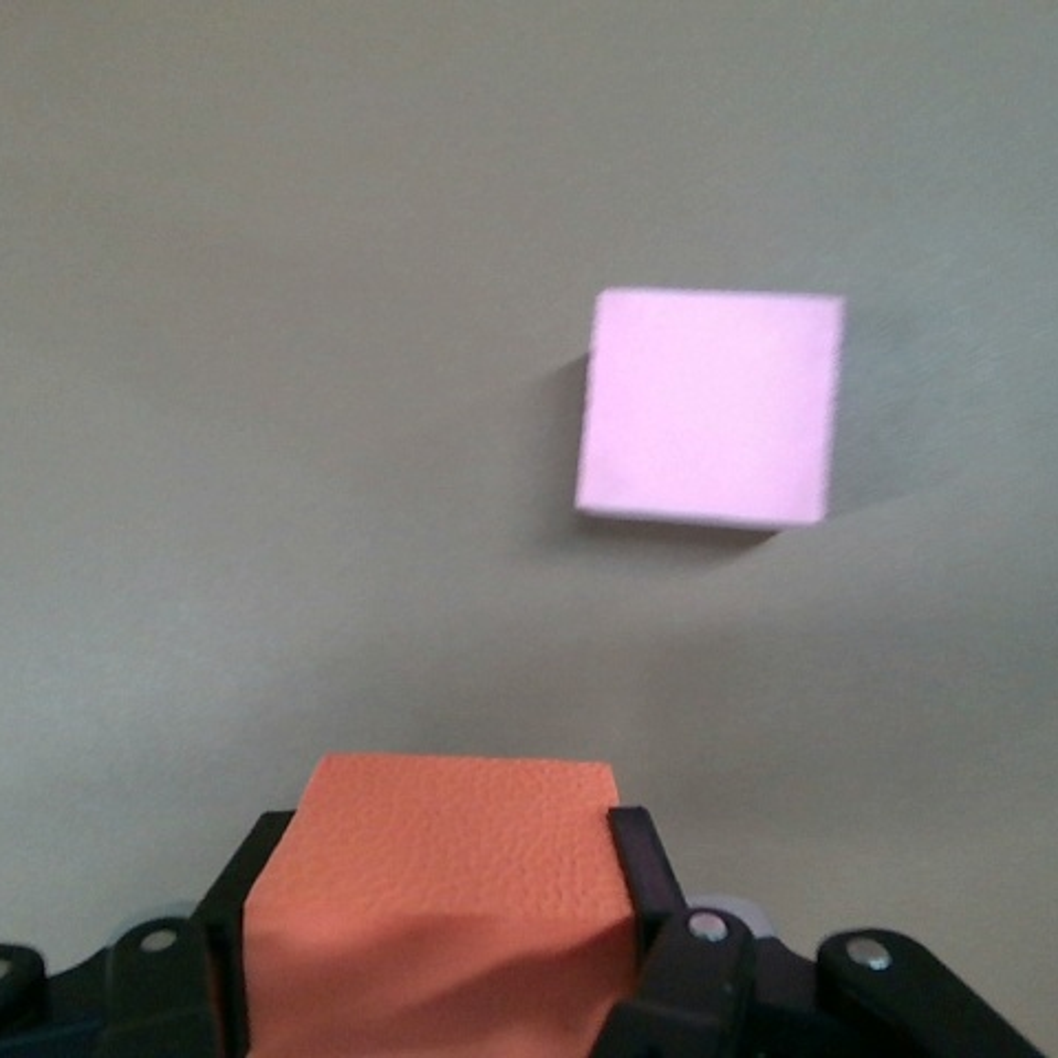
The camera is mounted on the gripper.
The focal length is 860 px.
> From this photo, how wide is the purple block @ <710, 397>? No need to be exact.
64 mm
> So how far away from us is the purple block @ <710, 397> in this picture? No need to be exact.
224 mm
